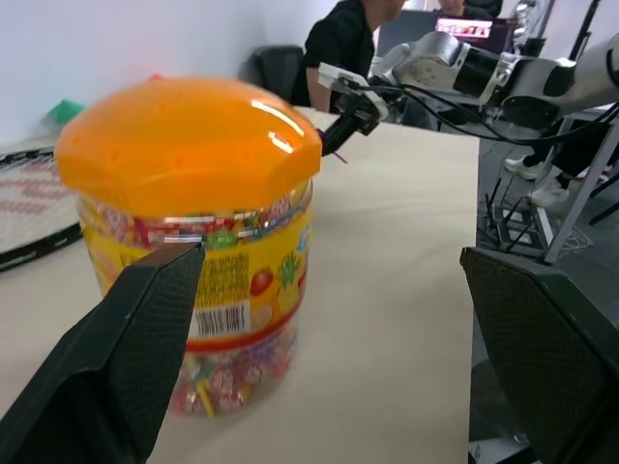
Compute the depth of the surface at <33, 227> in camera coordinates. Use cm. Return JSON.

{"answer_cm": 43.4}

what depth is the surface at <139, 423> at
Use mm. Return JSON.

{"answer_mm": 64}

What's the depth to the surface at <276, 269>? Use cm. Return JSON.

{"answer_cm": 19.8}

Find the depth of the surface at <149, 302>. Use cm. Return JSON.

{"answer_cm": 6.8}

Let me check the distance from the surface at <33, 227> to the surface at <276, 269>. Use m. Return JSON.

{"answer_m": 0.381}

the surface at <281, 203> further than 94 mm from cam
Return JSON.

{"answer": true}

